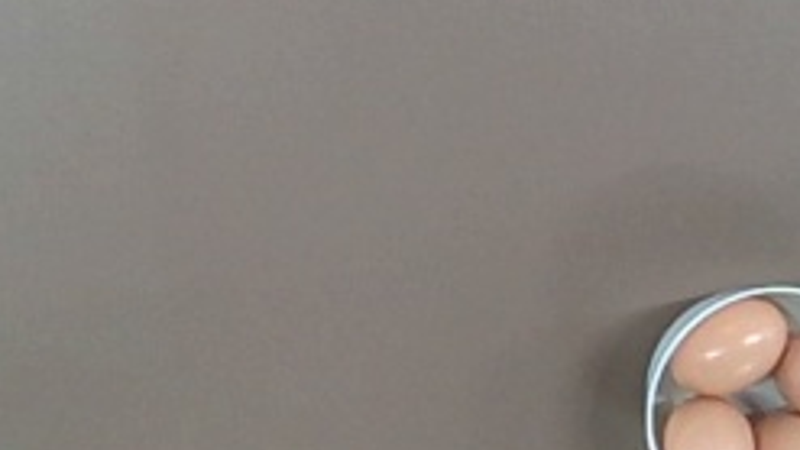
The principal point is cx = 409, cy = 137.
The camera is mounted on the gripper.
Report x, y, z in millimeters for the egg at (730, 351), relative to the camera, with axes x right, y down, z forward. (147, 98, 575)
